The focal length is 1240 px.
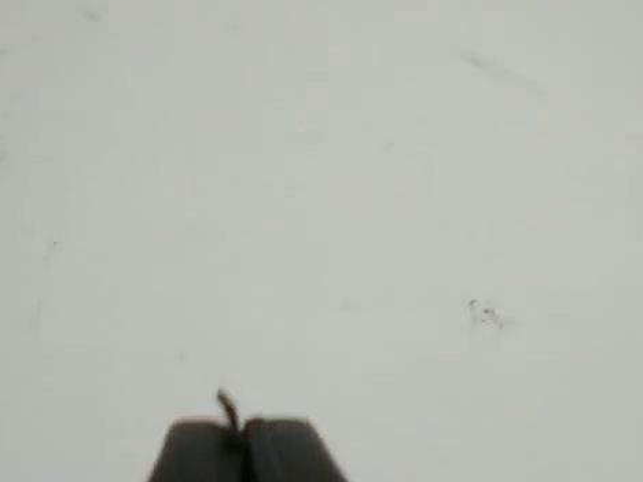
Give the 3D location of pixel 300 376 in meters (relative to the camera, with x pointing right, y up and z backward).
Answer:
(-0.006, -0.039, -0.364)

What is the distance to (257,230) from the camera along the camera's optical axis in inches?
16.37

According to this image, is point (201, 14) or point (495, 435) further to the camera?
point (201, 14)

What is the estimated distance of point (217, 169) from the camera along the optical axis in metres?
0.442

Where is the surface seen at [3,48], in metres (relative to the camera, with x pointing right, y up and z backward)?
(-0.129, 0.078, -0.496)

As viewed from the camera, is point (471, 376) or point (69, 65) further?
point (69, 65)

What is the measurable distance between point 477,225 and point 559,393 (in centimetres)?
8.1

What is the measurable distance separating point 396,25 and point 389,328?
20.0cm

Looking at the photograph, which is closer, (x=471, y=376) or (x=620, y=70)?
(x=471, y=376)

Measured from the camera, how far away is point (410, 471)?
1.113 ft

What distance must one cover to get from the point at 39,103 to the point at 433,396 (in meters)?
0.197

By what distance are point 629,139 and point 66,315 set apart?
0.233 metres

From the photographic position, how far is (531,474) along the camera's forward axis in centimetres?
34.4

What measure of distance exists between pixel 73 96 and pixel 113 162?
52 mm

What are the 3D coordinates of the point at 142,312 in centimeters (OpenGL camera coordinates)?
(-5.5, -2.2, -37.8)

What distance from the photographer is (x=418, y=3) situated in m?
0.564

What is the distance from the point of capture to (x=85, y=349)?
0.362m

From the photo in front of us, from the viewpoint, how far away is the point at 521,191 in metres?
0.451

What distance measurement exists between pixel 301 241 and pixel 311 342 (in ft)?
0.164

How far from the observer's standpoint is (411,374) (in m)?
0.370

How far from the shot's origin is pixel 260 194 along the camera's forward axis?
0.433 m
